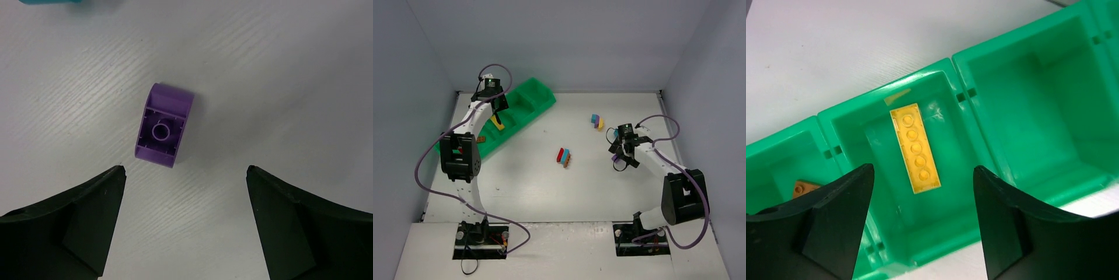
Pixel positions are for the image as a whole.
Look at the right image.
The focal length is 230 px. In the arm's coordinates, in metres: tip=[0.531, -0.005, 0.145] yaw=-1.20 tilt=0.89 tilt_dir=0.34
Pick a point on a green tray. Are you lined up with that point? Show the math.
Green tray: at (960, 70)
Where the gripper would land if it went straight down: (921, 159)
Gap right in the picture ≈ 0.031 m
Gap up in the picture ≈ 0.076 m
Picture right, in the arm's axes = (cos(yaw), sin(yaw)) = (cos(-1.20), sin(-1.20)) = (0.362, -0.932)
Picture up, in the arm's axes = (-sin(yaw), cos(yaw)) = (0.932, 0.362)
Move = gap right * picture right + gap up * picture up = 0.031 * (0.362, -0.932) + 0.076 * (0.932, 0.362) = (0.082, -0.001) m
Target = tip + move = (0.531, -0.005) + (0.082, -0.001) = (0.613, -0.006) m
Distance to move = sqrt(0.082^2 + (-0.001)^2) = 0.082 m
Lined up (within 0.02 m)? 0.082 >= 0.02, so no
